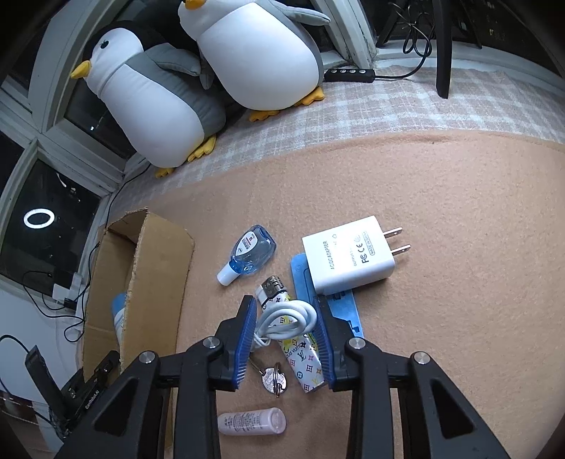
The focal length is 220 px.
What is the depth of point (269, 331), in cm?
11.2
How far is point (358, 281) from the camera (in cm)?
11.5
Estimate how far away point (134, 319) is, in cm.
14.0
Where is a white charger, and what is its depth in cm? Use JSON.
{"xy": [350, 255], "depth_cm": 11.4}
